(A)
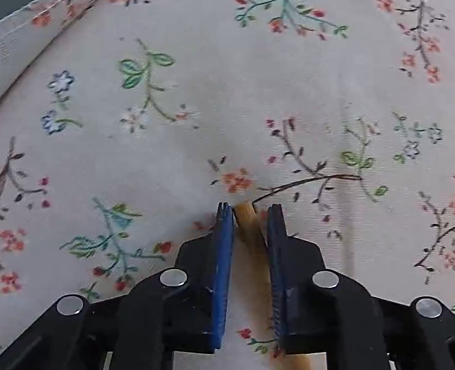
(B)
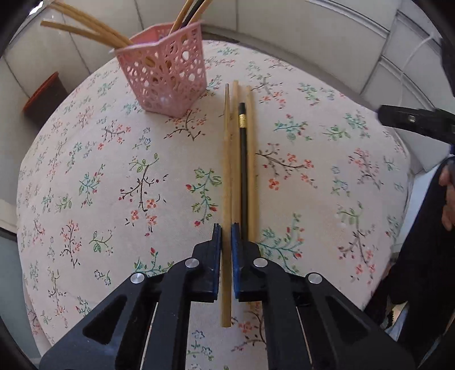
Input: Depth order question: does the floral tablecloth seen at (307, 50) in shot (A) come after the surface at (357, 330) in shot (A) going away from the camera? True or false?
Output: true
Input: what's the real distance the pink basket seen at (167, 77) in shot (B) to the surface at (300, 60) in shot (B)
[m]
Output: 0.764 m
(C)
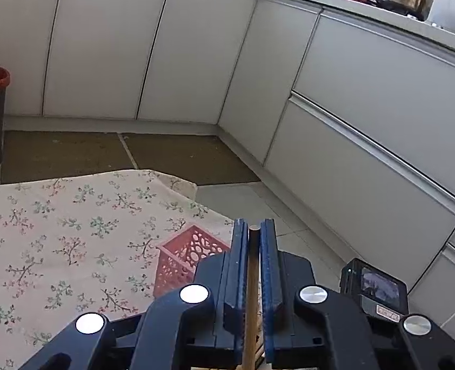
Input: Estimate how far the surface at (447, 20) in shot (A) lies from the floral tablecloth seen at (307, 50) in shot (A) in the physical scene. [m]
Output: 0.117 m
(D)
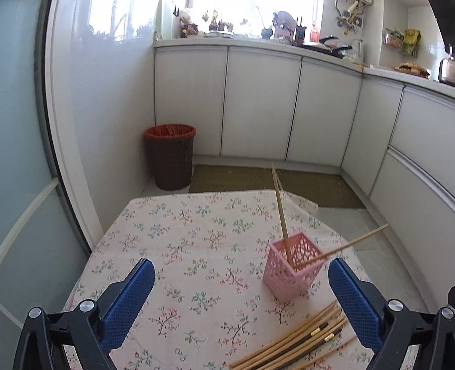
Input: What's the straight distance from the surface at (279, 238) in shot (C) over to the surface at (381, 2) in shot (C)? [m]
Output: 0.923 m
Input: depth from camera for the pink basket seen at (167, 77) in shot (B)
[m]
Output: 0.134 m
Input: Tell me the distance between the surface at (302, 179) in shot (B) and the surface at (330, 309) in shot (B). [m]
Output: 0.121 m
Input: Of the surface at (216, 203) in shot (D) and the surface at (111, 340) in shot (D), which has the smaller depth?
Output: the surface at (111, 340) in shot (D)
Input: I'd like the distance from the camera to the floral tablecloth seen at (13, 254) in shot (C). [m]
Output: 0.400 m
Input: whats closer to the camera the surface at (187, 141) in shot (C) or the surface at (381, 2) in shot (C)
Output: the surface at (381, 2) in shot (C)
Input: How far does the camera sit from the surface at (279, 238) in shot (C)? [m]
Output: 1.062 m
